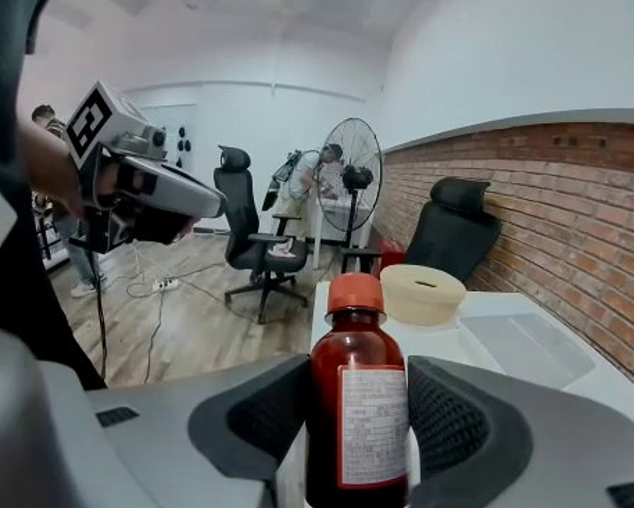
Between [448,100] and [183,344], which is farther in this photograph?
[183,344]

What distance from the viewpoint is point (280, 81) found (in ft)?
7.549

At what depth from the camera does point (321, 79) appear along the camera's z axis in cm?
227.2

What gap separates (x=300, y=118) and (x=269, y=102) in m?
0.465

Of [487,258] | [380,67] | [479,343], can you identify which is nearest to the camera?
[479,343]

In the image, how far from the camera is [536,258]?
20.64 inches

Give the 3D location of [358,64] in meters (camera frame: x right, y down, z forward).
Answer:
(0.428, -2.474, 2.161)

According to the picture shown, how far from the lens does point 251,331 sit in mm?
1391

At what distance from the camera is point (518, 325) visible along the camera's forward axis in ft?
0.928

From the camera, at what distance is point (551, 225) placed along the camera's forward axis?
46.2 cm

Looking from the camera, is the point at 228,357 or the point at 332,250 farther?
the point at 332,250

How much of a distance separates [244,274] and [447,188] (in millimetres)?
1893

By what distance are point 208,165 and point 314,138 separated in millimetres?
1481

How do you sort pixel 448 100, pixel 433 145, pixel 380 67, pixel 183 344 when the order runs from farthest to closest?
pixel 380 67, pixel 433 145, pixel 183 344, pixel 448 100

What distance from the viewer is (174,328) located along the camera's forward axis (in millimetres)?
1307

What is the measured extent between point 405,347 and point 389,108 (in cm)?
250.9

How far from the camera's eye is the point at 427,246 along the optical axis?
100.9 cm

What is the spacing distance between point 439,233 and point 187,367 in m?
1.554

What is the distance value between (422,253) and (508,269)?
0.452 metres

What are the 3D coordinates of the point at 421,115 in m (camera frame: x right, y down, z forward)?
(0.729, -1.041, 1.269)

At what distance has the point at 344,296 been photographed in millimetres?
97

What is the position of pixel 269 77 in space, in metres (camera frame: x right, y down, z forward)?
(-0.699, -2.263, 2.286)

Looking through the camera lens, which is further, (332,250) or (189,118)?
(189,118)
